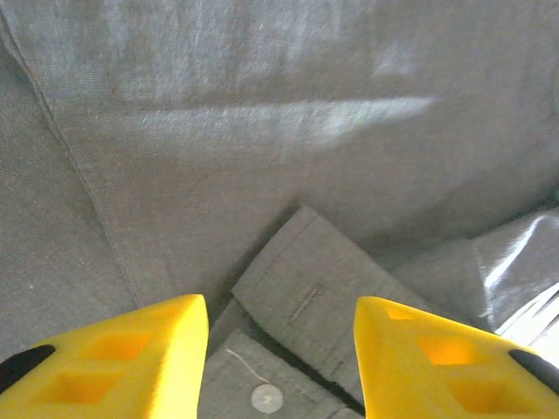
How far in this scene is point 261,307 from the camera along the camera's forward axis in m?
0.145

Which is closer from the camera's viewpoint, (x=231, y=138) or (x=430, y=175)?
(x=231, y=138)

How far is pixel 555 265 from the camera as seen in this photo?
190 mm

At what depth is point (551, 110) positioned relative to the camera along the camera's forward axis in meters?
0.198

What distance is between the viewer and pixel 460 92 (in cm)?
16.7

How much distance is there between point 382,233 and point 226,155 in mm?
92

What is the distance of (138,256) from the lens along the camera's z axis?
0.410 feet

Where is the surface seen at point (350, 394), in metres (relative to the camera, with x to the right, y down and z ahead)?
(0.028, 0.072, 0.131)

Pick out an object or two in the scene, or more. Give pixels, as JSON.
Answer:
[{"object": "white button", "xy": [266, 399]}]

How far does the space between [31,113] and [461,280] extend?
0.182 m

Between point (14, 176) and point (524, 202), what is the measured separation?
10.43 inches

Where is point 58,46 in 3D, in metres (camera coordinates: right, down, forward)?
(-0.063, -0.046, 0.097)

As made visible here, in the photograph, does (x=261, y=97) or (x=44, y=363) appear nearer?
(x=44, y=363)

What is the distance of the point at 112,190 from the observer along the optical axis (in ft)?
0.373

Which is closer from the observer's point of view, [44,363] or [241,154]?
[44,363]

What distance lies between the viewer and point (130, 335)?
2.81 inches

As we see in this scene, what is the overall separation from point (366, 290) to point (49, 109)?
0.131 m

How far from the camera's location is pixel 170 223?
0.125 metres
